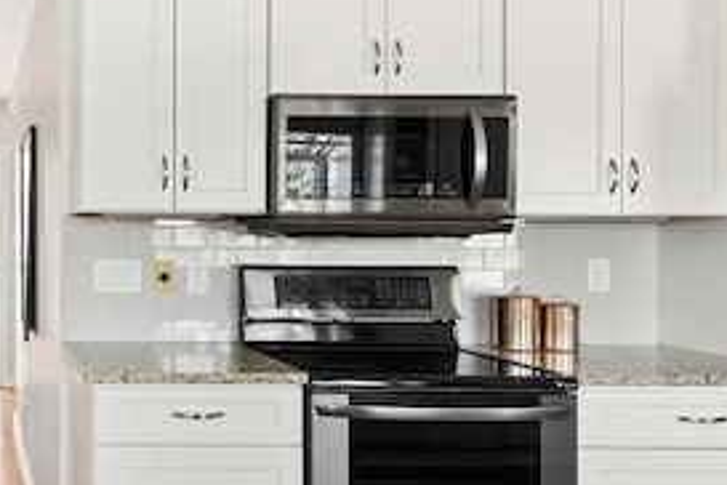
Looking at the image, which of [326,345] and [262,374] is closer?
[262,374]

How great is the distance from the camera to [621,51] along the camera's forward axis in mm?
4318

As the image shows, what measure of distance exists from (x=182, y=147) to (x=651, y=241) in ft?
5.17

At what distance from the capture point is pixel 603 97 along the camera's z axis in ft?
14.2

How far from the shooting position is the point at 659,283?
474 cm

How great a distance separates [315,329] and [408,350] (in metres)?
0.30

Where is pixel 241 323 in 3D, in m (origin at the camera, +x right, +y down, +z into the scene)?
(-0.38, 0.26, 4.55)

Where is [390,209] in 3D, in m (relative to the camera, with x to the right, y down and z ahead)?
(0.08, -0.09, 4.19)

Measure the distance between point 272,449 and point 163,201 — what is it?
0.88m

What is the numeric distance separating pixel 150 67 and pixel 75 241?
0.69m

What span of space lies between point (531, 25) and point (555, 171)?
0.43 meters

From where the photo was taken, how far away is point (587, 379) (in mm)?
3768

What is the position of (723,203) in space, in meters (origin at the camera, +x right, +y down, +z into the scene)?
(1.05, -0.11, 4.30)

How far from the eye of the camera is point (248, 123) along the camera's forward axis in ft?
13.9

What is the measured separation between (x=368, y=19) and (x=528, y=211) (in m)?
0.73

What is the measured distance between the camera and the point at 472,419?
3.69m

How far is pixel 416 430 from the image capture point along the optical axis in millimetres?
3690

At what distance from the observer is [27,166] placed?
6.81 metres

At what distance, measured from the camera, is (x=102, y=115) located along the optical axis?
13.7 feet

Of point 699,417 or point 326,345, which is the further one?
point 326,345

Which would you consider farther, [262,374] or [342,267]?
[342,267]
